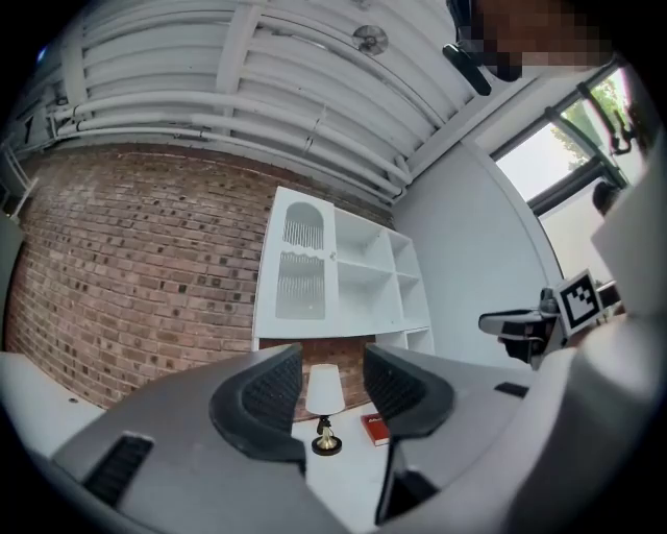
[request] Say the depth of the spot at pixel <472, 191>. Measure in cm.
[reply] The scene depth at the spot at pixel <472, 191> is 100.5 cm.
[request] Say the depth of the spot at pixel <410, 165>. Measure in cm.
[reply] The scene depth at the spot at pixel <410, 165> is 146.7 cm.
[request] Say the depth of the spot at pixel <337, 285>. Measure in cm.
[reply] The scene depth at the spot at pixel <337, 285> is 64.0 cm.
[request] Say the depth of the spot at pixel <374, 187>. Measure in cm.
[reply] The scene depth at the spot at pixel <374, 187> is 151.2 cm.
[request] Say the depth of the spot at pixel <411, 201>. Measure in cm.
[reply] The scene depth at the spot at pixel <411, 201> is 158.6 cm.
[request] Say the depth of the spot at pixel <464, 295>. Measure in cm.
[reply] The scene depth at the spot at pixel <464, 295> is 100.3 cm.
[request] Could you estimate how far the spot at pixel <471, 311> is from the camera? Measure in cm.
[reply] The spot at pixel <471, 311> is at a depth of 93.2 cm.
